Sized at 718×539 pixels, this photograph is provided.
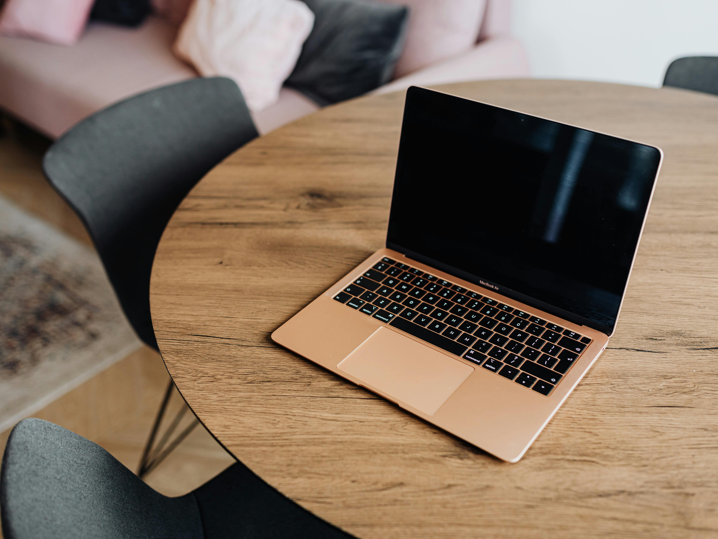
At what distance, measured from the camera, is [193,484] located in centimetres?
135

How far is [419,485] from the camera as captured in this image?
0.51 metres

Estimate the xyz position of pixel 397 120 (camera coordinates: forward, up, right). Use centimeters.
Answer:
(117, 31, 8)

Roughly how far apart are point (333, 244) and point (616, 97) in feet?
2.71

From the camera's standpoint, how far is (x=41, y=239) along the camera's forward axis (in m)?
2.11

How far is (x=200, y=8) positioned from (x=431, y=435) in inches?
81.6

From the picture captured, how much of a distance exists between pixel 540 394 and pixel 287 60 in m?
1.76

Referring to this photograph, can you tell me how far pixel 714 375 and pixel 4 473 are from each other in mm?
713

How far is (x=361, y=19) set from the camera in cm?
196

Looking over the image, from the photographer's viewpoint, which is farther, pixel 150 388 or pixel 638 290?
pixel 150 388

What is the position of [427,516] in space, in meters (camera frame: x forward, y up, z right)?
(0.49, -0.22, 0.06)

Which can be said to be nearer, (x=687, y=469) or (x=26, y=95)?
(x=687, y=469)

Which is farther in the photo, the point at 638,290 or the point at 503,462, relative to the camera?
the point at 638,290

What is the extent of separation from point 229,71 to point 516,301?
5.39ft

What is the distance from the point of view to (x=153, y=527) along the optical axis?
2.12ft

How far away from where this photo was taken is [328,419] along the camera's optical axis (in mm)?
573

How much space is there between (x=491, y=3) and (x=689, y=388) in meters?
1.85

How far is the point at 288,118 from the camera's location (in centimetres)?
198

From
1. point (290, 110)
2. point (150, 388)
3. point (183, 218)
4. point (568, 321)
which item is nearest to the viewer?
point (568, 321)

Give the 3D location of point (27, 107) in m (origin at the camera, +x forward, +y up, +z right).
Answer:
(2.27, 0.65, -1.34)

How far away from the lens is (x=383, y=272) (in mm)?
742

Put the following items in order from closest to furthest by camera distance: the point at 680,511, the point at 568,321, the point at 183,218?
the point at 680,511, the point at 568,321, the point at 183,218

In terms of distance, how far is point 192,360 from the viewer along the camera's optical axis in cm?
64
